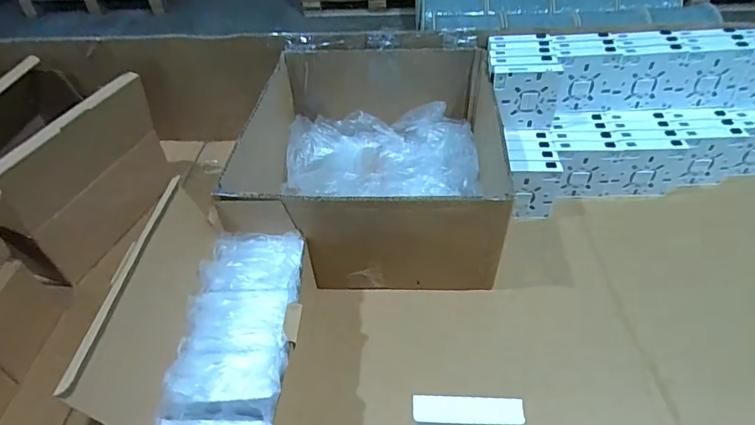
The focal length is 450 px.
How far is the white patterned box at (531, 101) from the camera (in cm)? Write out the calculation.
Opposite edges: (493, 88), (561, 88)
True size ≈ 9.1 cm
Size in pixels = 561 - 493 = 68 px
Depth = focal length · true size / size in pixels = 450 · 9.1 / 68 = 60.2 cm
